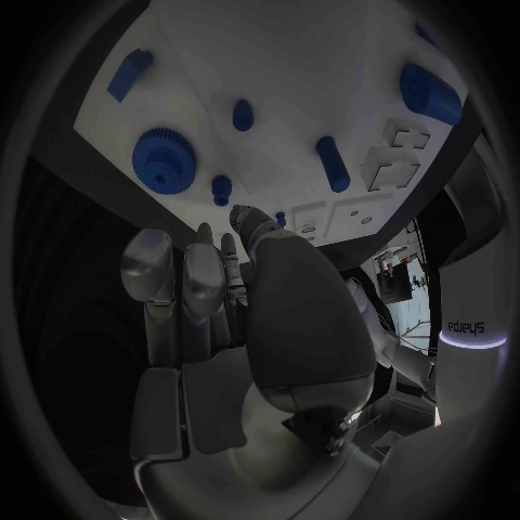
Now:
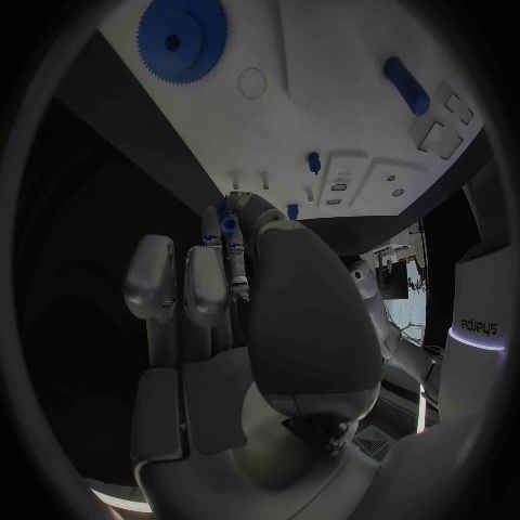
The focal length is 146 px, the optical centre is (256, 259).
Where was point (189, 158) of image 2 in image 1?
[186, 227]
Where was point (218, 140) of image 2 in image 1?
[205, 217]
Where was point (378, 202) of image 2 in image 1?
[351, 230]
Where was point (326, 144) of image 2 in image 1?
[288, 204]
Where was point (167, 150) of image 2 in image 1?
[169, 223]
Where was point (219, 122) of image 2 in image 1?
[203, 208]
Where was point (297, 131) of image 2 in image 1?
[262, 203]
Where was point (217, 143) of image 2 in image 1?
[205, 219]
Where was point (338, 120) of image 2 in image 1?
[292, 189]
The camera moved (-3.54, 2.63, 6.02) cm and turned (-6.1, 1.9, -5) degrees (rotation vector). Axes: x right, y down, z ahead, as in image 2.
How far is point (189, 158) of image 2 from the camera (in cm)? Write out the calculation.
Match in image 1: (186, 227)
Lens distortion: too large to triangulate
Depth ≈ 15.8 cm
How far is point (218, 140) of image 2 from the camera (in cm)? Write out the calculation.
Match in image 1: (205, 217)
Lens distortion: too large to triangulate
Depth ≈ 13.6 cm
